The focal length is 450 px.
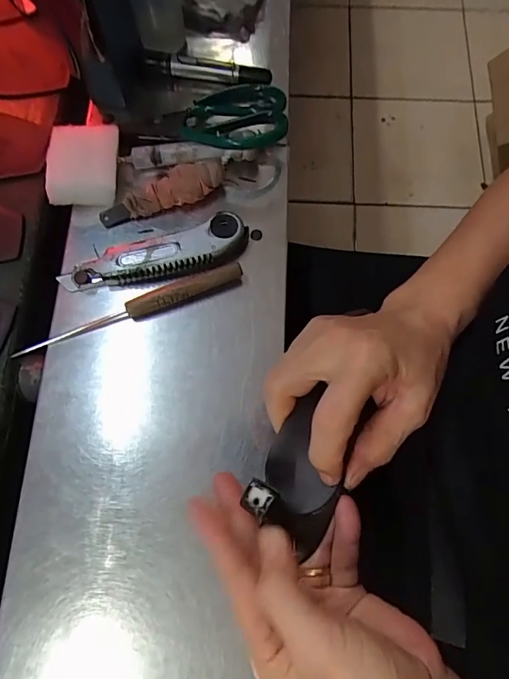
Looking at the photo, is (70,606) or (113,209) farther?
(113,209)

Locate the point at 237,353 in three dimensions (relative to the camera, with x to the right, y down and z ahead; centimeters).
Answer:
(-1.4, 1.1, 37.1)

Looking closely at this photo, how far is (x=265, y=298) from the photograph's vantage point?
1.274ft

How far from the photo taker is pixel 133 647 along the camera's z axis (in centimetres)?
30.5

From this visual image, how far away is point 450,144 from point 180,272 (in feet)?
4.438

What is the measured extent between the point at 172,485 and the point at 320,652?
0.587 feet

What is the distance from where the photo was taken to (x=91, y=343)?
37.6cm

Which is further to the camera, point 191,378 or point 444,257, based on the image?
point 191,378

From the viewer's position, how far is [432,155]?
138.5cm

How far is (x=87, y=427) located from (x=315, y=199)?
1.183m

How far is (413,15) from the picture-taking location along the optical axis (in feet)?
5.662

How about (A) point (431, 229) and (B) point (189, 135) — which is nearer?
(B) point (189, 135)

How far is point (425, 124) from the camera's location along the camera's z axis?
1396 mm

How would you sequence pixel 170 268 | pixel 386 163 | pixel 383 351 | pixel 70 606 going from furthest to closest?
pixel 386 163 > pixel 170 268 > pixel 70 606 > pixel 383 351

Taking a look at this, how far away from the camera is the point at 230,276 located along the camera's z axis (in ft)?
1.244

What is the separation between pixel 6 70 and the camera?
494 mm

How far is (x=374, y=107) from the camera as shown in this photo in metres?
1.440

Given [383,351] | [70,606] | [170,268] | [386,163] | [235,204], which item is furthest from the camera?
[386,163]

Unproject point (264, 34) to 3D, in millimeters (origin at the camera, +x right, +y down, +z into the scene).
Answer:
(11, -345, 504)

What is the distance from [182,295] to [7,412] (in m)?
0.178

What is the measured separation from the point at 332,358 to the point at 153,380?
0.170m

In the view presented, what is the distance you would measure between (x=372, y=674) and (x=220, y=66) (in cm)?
49.9

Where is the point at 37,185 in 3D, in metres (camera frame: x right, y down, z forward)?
(-0.209, -0.148, 0.429)
